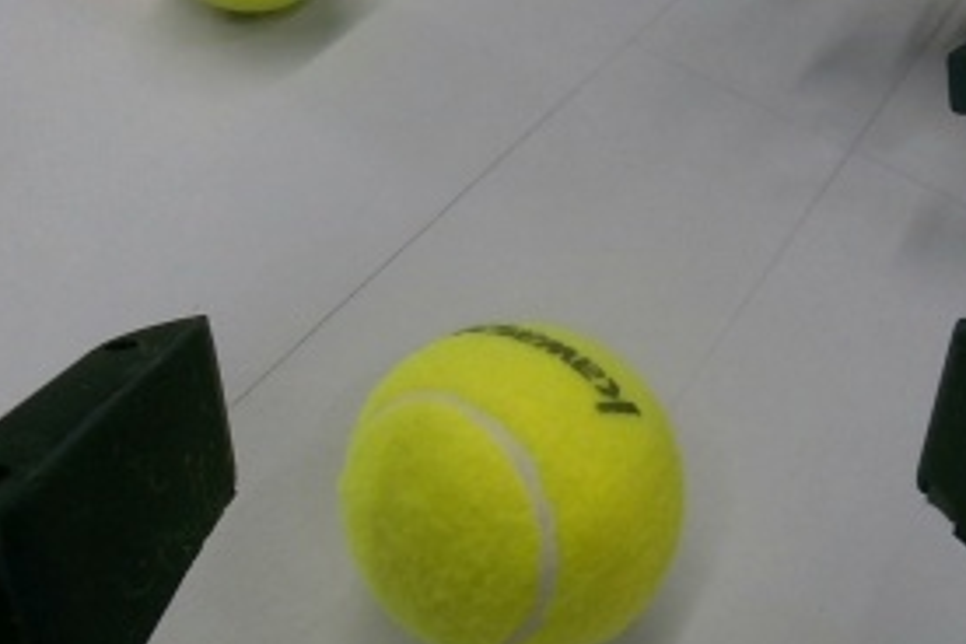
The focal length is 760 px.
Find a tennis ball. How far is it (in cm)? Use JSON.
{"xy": [509, 484], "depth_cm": 12.1}
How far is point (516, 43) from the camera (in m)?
0.281
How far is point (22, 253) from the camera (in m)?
0.215
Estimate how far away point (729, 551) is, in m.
0.186
